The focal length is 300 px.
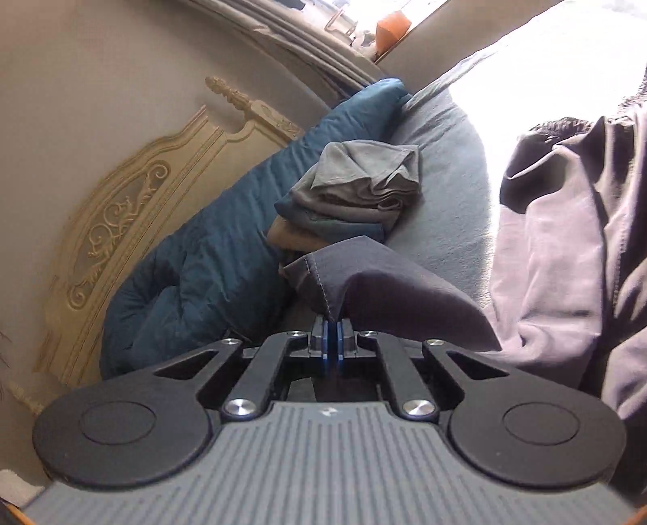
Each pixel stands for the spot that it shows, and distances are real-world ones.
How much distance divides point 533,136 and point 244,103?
1.45 meters

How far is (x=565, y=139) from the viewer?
0.25m

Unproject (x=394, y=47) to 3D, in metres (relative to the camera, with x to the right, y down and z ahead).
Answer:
(0.373, -1.177, 1.407)

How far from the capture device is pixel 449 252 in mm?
414

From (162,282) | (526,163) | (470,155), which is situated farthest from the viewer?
(162,282)

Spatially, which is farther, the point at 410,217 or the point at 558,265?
the point at 410,217

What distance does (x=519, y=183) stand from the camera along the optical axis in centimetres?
28.1

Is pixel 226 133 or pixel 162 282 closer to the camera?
pixel 162 282

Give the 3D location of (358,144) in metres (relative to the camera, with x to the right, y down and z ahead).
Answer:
(0.071, -0.261, 0.695)

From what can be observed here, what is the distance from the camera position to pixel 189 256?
0.85m

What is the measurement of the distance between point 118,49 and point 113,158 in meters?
0.72

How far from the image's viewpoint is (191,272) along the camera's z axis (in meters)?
0.76

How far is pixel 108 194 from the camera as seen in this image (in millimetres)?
1016

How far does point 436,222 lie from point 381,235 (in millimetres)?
120

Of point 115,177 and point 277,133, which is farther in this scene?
point 277,133

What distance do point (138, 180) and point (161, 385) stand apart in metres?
1.35

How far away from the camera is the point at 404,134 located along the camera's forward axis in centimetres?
83.5

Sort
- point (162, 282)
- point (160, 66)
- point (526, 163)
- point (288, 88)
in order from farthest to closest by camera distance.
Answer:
point (288, 88) → point (160, 66) → point (162, 282) → point (526, 163)

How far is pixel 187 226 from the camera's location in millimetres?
970

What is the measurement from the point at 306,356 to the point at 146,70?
1.75 meters

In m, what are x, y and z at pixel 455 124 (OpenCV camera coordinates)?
(0.289, -0.292, 0.601)

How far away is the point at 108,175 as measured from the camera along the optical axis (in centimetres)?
102.2

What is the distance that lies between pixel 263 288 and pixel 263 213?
20.8cm
